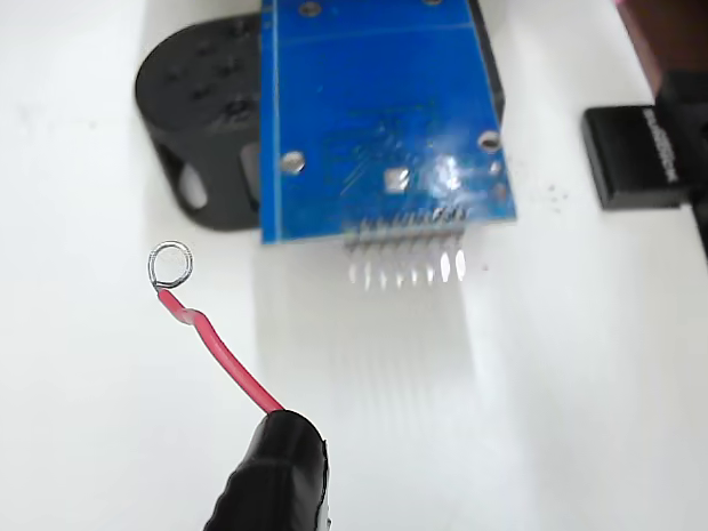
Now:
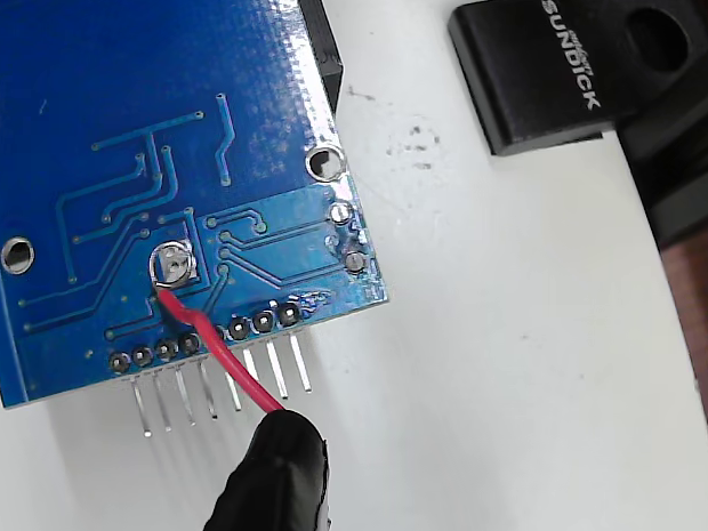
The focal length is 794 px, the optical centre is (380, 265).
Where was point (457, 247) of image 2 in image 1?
[572, 262]
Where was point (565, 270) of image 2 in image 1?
[647, 288]
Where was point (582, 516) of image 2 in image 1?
[647, 464]
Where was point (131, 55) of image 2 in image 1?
[379, 72]
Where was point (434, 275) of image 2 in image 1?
[555, 278]
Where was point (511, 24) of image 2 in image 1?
[620, 123]
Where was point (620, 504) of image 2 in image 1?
[677, 460]
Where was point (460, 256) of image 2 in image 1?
[574, 268]
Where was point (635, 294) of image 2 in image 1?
[697, 312]
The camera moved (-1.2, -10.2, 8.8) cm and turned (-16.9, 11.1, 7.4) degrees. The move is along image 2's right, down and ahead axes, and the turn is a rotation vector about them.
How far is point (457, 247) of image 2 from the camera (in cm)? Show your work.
Match in image 1: (572, 262)
Lens distortion: small
With the camera's turn undone = (572, 262) rotated by (16.9, -11.1, -7.4) degrees = (402, 8)
Disparity in y = 8 - 247 = -239 px
Pixels from centre = 8 - 265 = -257 px
Depth = (focal length · move down - pixels from centre · move ahead) / disparity = (794 · (-10.2) - (-257) · 8.8) / (-239) = (-8098.8 - (-2261.6)) / (-239) = -5837.2 / (-239) = 24.4 cm
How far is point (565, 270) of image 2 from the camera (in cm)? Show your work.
Match in image 1: (647, 288)
Lens distortion: too large to triangulate
Depth ≈ 25.0 cm
